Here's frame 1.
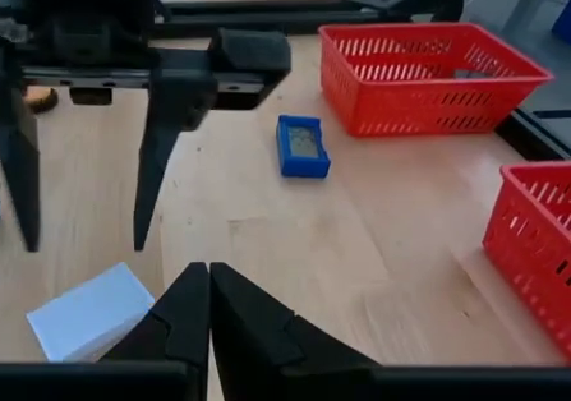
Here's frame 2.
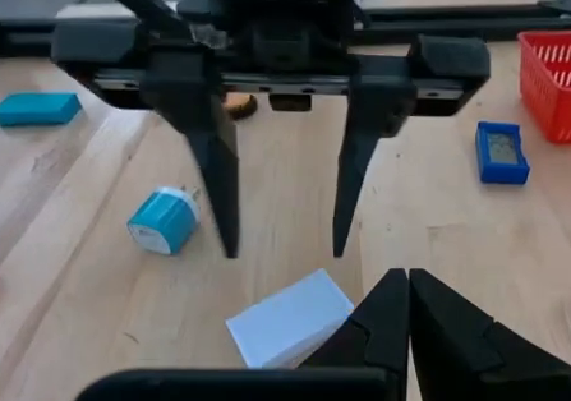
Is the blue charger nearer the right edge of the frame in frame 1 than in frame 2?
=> no
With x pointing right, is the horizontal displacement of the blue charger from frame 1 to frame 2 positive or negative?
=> positive
